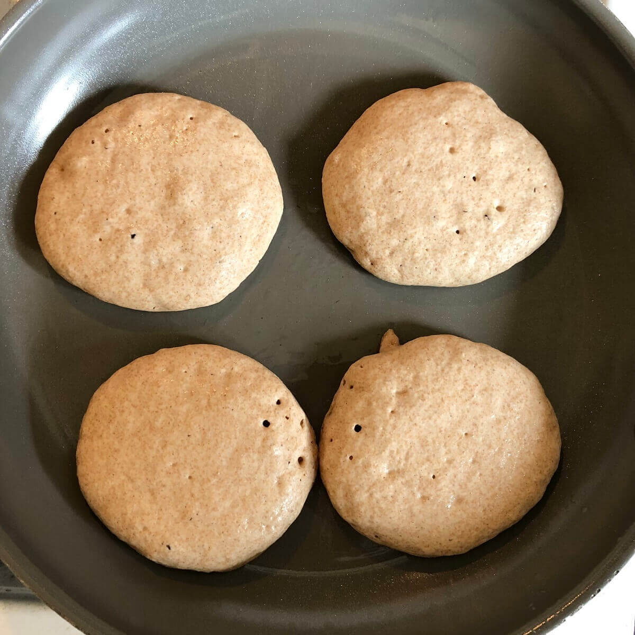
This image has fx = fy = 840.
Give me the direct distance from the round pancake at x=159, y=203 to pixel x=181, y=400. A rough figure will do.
~80 millimeters
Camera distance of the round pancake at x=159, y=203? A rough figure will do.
~342 millimeters
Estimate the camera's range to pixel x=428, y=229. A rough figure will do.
~345 millimeters
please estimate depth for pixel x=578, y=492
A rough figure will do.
~341 millimeters
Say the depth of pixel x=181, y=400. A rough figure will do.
~336 millimeters
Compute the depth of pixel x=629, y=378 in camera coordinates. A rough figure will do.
~349 millimeters
